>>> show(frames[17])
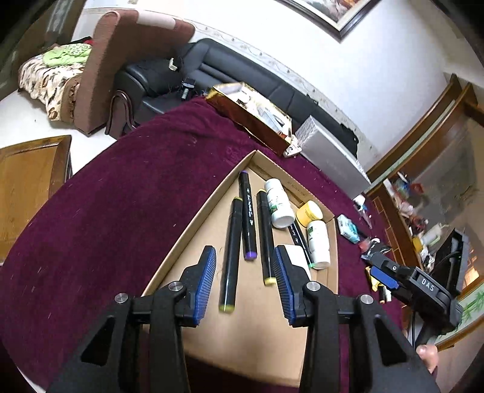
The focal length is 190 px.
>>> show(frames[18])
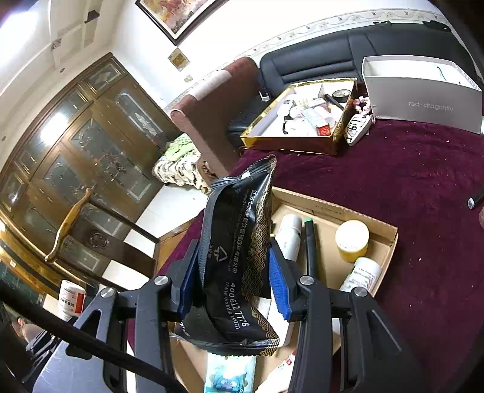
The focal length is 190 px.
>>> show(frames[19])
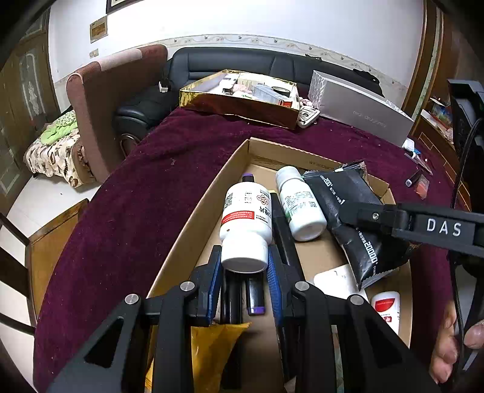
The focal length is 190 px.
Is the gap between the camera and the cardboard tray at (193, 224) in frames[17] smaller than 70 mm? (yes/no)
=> no
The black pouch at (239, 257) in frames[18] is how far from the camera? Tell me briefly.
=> About 101 mm from the camera.
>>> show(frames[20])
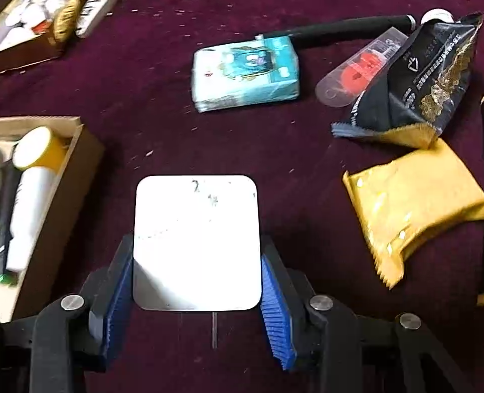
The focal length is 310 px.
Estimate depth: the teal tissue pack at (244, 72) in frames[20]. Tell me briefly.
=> Estimated at 212 mm.
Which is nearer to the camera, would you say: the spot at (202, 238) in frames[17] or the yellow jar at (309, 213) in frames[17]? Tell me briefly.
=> That's the spot at (202, 238) in frames[17].
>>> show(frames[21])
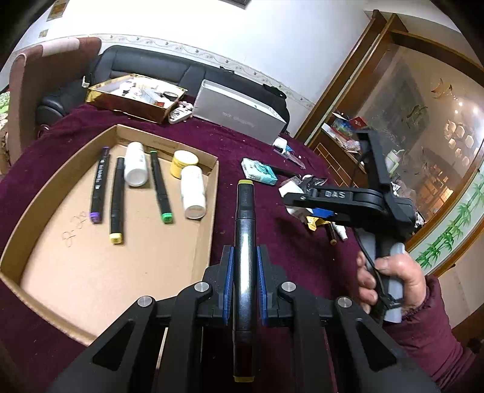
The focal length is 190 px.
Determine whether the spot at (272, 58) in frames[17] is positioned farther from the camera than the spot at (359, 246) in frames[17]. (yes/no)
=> yes
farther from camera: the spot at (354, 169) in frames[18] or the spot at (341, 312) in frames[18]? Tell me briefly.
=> The spot at (354, 169) in frames[18] is the farther one.
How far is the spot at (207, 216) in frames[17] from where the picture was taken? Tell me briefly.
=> Maybe 217 mm.
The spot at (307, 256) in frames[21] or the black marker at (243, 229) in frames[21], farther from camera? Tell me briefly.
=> Farther: the spot at (307, 256) in frames[21]
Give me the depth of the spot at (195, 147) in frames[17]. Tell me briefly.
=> Roughly 279 mm from the viewpoint.
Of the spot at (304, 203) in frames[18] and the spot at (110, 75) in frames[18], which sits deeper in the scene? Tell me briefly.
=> I think the spot at (110, 75) in frames[18].
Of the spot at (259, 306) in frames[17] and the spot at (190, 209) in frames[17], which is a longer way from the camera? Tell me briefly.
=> I'd go with the spot at (190, 209) in frames[17].
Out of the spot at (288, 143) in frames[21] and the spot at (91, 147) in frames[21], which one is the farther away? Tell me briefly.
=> Looks like the spot at (288, 143) in frames[21].
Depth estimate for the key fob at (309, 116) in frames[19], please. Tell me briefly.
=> That's 339 mm.
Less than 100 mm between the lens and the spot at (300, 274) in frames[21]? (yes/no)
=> no
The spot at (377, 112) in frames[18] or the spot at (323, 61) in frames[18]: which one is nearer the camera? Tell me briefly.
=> The nearer one is the spot at (377, 112) in frames[18].
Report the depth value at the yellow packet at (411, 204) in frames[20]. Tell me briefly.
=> Somewhere near 145 mm.
